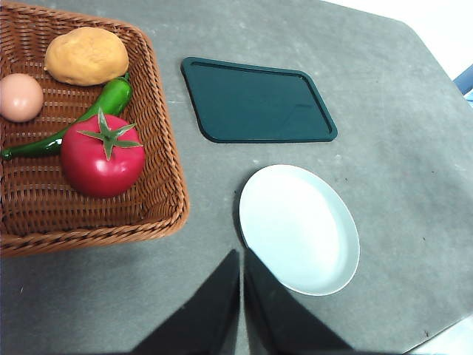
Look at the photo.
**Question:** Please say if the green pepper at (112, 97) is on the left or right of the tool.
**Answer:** From what I can see, left.

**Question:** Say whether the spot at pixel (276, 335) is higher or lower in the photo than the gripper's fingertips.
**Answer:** In the photo, the spot at pixel (276, 335) appears lower than the gripper's fingertips.

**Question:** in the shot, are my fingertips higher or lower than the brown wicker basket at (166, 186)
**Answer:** In the shot, the fingertips appear lower than the brown wicker basket at (166, 186).

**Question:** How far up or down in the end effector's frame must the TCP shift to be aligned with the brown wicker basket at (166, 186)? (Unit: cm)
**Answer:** The TCP, moving up or down in gripper coordinates to center on the brown wicker basket at (166, 186), needs to go 6.2 cm down.

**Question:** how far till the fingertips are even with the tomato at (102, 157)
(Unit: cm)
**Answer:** I'd say 19.3 cm.

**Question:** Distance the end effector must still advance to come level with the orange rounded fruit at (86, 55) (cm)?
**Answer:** Still 29.7 cm.

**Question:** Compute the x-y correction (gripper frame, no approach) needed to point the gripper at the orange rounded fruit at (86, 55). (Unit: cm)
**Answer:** You'd move 17.6 cm to the left and 6.7 cm up.

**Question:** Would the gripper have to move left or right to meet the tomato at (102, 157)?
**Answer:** Should be left.

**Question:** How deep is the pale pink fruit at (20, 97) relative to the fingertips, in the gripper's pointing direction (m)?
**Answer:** 0.244 m.

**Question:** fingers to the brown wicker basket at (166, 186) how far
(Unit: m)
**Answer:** Around 0.249 m, I'd say.

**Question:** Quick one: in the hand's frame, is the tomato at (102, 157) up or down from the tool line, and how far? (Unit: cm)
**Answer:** The gripper's vertical error to the tomato at (102, 157), expressed in its own frame, is 2.0 cm down.

